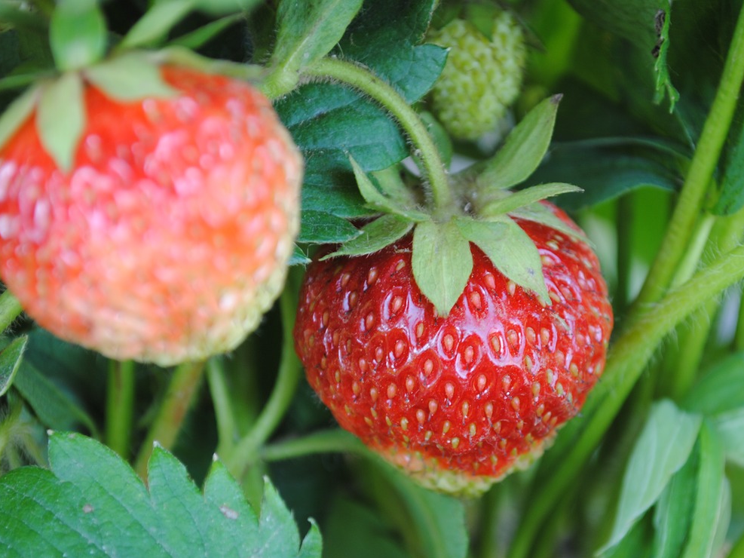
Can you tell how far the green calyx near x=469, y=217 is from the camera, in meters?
The green calyx near x=469, y=217 sits about 0.138 meters away.

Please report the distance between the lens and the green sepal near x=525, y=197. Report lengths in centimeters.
Estimated at 13.6 centimeters.

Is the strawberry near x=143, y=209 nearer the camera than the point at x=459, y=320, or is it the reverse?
The strawberry near x=143, y=209, it seems.

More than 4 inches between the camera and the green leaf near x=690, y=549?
Yes.

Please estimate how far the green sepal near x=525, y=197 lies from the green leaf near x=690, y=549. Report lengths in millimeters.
Looks like 47 millimeters.

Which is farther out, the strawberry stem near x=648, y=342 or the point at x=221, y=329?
The strawberry stem near x=648, y=342 sits farther back.

